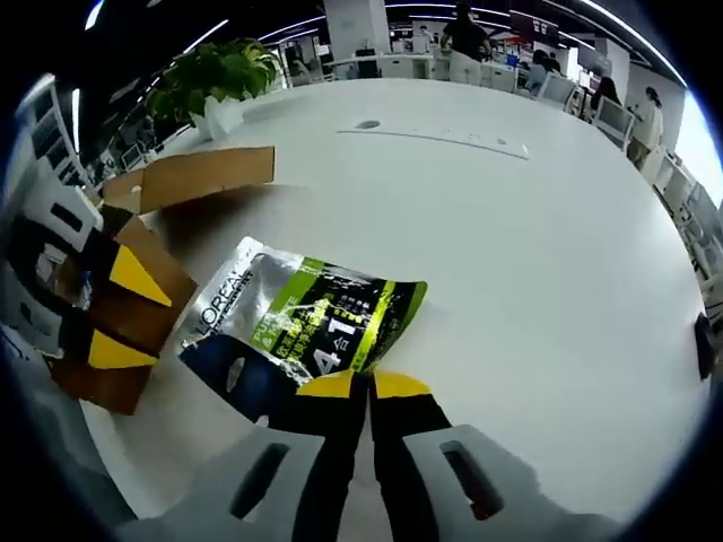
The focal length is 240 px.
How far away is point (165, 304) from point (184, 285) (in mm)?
65

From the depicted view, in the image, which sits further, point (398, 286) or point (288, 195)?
point (288, 195)

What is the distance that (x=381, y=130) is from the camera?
1.047 ft

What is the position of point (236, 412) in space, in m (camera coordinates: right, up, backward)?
(-0.078, -0.090, -0.112)

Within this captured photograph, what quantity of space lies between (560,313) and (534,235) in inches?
2.95

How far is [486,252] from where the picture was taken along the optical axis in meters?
0.16

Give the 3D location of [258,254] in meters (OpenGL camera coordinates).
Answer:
(-0.087, 0.011, -0.184)

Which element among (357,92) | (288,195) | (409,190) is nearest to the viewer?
(409,190)

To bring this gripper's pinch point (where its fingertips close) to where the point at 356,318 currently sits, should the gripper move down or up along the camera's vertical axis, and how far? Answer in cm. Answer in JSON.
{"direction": "up", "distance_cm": 2.4}

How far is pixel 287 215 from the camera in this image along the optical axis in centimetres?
21.7

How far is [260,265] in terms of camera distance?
178 mm

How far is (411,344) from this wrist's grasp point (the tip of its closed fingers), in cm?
2.0

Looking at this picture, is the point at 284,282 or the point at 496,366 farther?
the point at 284,282

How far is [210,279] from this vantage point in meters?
0.18

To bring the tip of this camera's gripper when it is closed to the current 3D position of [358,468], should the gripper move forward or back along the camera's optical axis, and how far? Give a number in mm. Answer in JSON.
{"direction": "back", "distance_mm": 37}

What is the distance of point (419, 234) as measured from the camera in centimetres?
18.1

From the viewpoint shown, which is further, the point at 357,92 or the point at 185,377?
the point at 357,92

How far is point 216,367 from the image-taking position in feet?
0.42

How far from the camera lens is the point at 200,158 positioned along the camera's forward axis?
138 millimetres

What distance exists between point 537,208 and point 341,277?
20.1 cm

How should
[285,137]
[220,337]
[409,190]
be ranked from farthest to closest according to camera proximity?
[285,137] → [409,190] → [220,337]

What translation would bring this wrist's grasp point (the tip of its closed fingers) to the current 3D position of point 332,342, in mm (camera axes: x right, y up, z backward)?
(-29, 11, -6)

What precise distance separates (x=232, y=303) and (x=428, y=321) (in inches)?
5.48

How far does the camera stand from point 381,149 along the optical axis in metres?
0.28

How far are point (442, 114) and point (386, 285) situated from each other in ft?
1.24

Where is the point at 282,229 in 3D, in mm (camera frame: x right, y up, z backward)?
(-72, 34, -204)

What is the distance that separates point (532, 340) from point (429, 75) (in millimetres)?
3180
